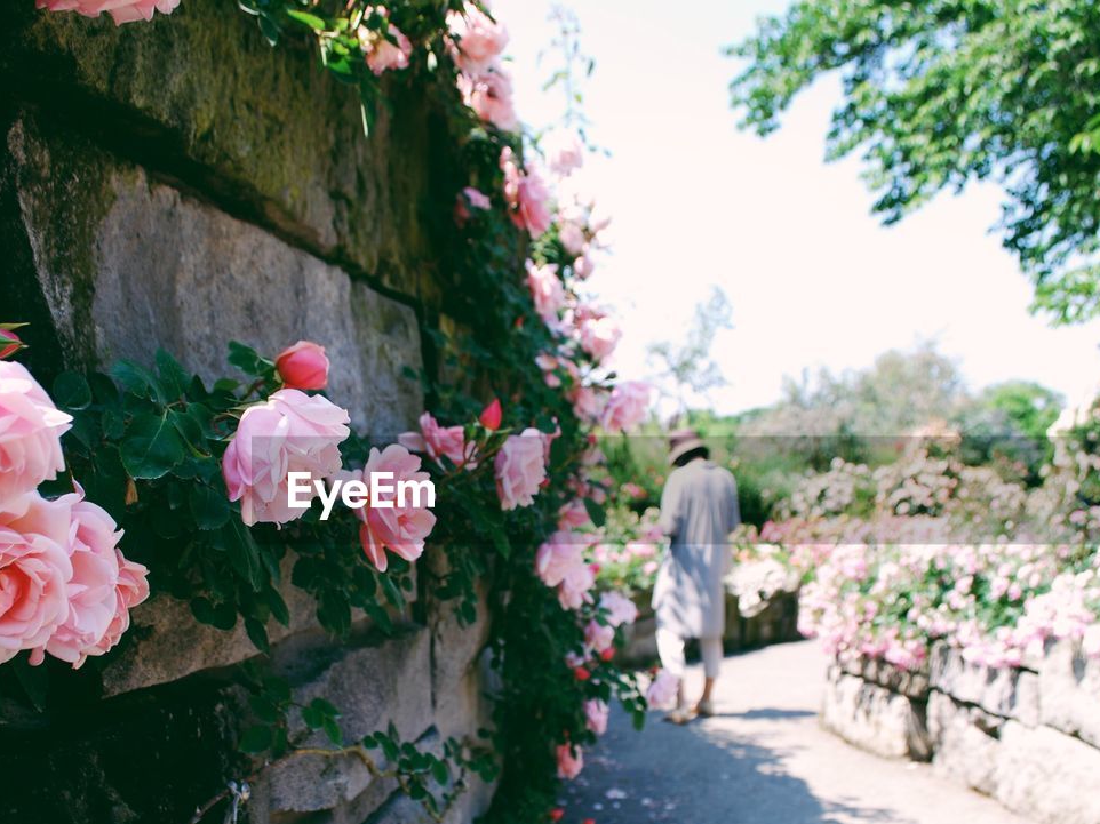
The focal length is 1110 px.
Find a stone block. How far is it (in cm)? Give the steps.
Pixel: (199, 284)
Edge pixels: (15, 190), (419, 386)
Span in the image = √((419 − 15)² + (386 − 190)²) = 449 px
Physical span ≈ 36.4 cm
Depth = focal length × physical span ÷ span in the image = 1110 × 36.4 ÷ 449 = 90.0 cm
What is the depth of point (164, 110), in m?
0.837
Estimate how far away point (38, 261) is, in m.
0.746
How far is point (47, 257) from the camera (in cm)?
75.7
